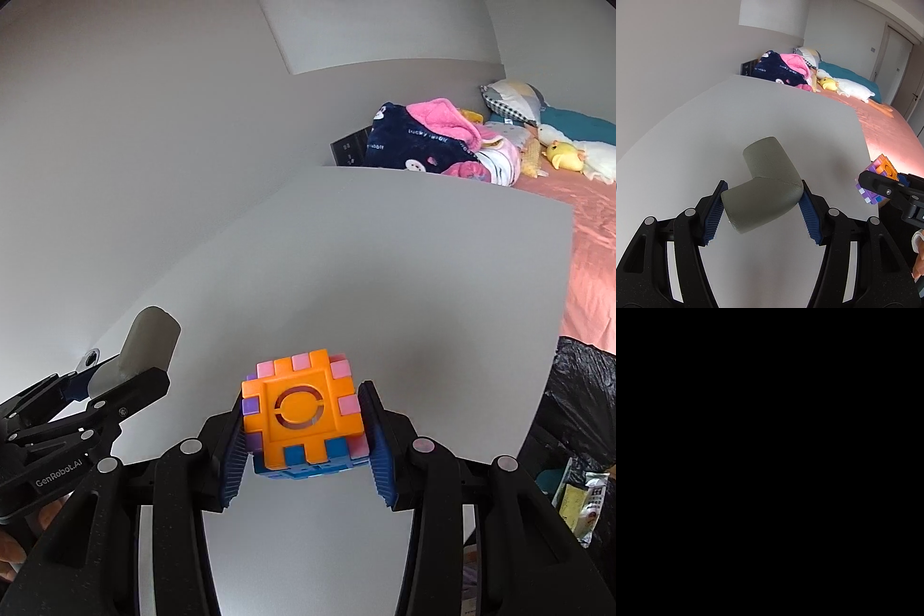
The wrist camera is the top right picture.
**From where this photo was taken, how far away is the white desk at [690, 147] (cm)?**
23.7 centimeters, roughly.

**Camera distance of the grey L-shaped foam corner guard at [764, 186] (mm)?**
The camera is 97 millimeters from the grey L-shaped foam corner guard at [764, 186].

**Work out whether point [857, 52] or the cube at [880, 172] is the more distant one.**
Point [857, 52] is further away.

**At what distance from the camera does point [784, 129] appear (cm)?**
Its depth is about 30.9 centimeters.

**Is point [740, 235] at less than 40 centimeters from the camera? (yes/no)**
yes

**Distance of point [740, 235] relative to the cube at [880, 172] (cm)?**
Just about 17.3 centimeters.

